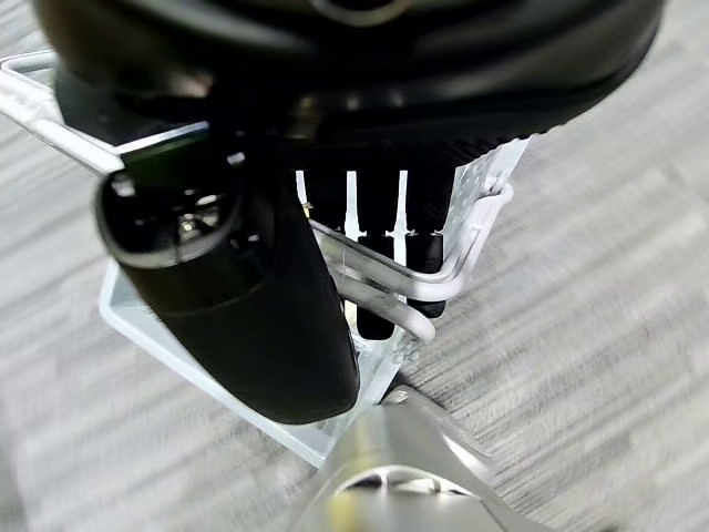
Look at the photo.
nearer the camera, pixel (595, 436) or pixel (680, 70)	pixel (595, 436)
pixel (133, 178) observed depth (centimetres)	5
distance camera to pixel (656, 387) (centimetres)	58
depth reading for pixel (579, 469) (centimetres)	56
